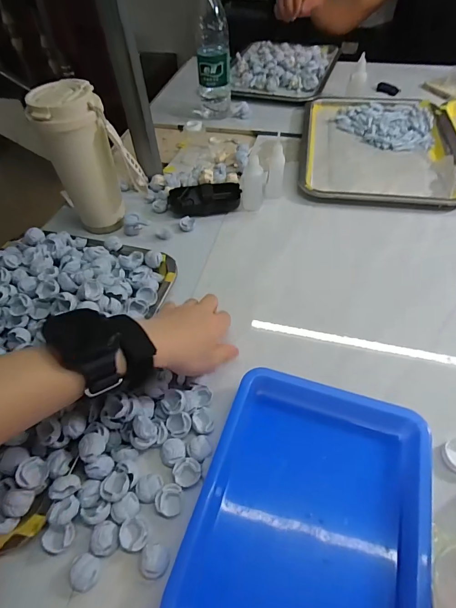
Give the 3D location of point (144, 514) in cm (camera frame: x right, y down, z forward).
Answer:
(-7.0, 17.6, 30.1)

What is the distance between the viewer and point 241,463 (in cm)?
31.7

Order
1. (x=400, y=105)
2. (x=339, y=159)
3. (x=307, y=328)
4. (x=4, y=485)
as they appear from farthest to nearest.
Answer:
1. (x=400, y=105)
2. (x=339, y=159)
3. (x=307, y=328)
4. (x=4, y=485)

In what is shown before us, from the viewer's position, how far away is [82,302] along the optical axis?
0.387 m

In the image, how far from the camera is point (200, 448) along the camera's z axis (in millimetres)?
329

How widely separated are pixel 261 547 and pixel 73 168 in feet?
1.509

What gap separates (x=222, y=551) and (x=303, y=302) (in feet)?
0.902

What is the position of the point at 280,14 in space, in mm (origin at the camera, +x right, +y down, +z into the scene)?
(118, -653, 813)

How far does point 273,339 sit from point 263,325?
0.069ft

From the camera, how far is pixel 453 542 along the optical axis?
0.279 metres

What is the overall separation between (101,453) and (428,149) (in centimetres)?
70.6

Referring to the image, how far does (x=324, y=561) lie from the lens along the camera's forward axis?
0.282m

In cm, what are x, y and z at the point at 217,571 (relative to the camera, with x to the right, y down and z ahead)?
(-0.8, 19.9, 26.8)

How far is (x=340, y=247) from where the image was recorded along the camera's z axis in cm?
50.7

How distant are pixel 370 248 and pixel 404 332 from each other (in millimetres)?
139

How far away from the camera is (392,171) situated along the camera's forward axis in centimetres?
61.8

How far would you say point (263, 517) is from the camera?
297 millimetres

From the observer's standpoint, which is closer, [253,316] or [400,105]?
[253,316]

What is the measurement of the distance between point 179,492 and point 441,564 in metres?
0.209

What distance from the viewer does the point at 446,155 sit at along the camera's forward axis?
0.618 m

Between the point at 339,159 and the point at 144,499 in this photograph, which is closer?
the point at 144,499

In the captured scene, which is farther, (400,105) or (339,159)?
(400,105)

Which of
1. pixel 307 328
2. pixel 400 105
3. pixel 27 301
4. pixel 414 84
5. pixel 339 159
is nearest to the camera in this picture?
pixel 27 301
